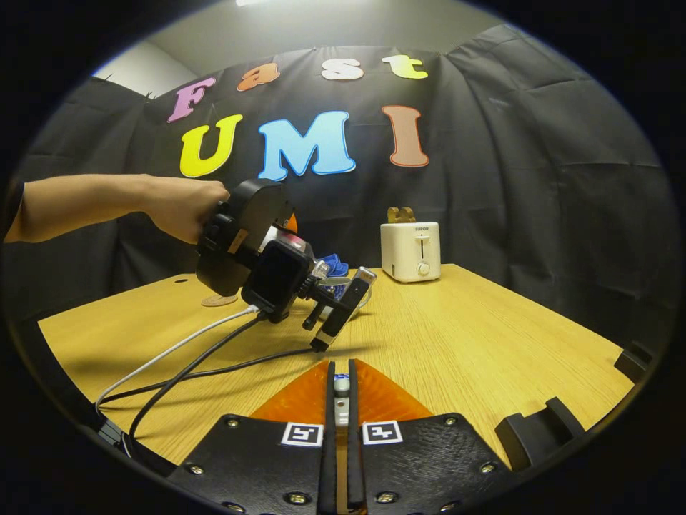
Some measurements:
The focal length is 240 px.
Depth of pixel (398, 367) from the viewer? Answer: The depth is 213 mm.
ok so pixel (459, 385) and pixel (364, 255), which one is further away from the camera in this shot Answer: Farther: pixel (364, 255)
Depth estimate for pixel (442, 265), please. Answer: I'd estimate 738 mm.
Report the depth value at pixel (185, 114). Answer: About 666 mm.
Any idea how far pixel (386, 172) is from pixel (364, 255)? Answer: ~336 mm
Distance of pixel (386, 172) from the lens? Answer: It's 723 mm away.
